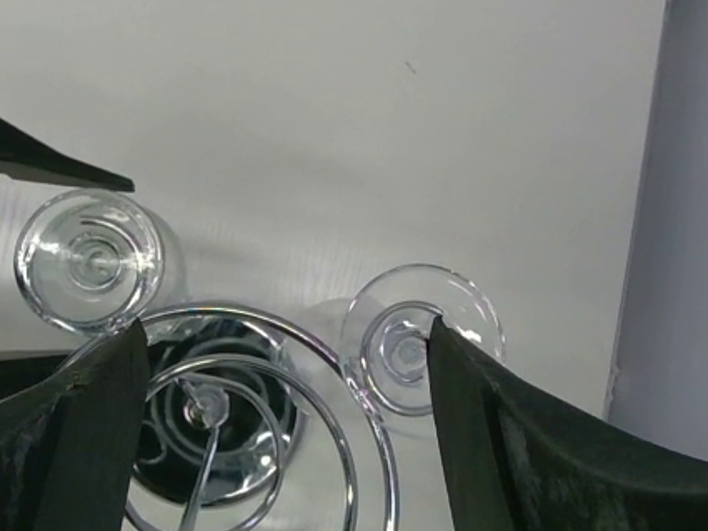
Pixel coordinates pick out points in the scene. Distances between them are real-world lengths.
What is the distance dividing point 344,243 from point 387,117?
108 millimetres

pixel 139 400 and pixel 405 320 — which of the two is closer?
pixel 139 400

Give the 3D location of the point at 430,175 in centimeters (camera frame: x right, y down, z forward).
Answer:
(6.0, -7.1, 52.2)

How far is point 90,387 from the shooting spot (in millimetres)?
108

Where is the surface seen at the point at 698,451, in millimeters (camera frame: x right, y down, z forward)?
(238, 129, 466)

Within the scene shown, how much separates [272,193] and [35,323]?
19.8cm

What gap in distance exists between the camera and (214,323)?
466 millimetres

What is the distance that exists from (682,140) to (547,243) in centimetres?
14.9

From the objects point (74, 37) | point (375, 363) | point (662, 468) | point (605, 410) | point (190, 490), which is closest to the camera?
point (662, 468)

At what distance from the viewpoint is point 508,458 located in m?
0.09

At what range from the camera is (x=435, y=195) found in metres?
0.52

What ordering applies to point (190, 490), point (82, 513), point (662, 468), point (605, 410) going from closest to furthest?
point (662, 468)
point (82, 513)
point (190, 490)
point (605, 410)

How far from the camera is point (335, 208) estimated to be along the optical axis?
0.51 metres

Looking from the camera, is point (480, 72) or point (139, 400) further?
point (480, 72)

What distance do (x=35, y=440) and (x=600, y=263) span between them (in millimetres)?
513

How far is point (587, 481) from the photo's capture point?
0.07 m

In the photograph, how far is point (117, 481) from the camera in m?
0.12

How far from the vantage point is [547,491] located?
0.08m

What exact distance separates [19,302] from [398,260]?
0.28 metres

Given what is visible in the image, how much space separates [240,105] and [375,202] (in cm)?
12.9

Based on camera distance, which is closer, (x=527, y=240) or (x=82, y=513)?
(x=82, y=513)

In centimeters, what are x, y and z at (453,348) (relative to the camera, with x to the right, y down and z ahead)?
(1.9, 1.6, 12.9)

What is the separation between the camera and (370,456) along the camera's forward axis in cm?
49.2
